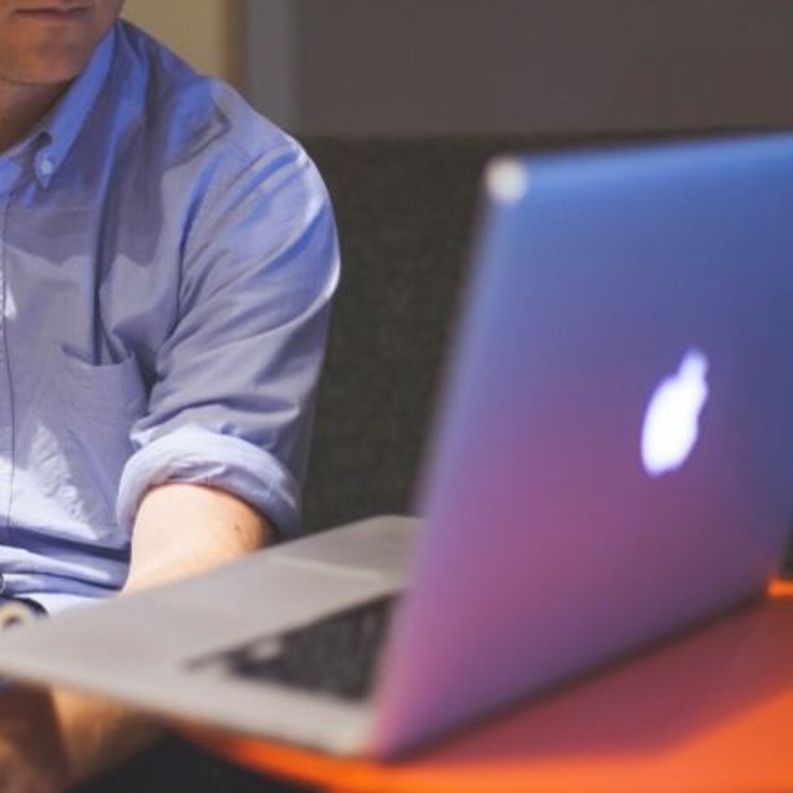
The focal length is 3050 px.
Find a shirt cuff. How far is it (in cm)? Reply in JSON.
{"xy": [212, 472], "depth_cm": 193.4}
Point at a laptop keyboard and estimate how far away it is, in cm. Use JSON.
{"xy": [317, 653], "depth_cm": 154.8}
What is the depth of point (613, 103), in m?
2.817
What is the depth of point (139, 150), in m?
2.096
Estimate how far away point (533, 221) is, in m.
1.391
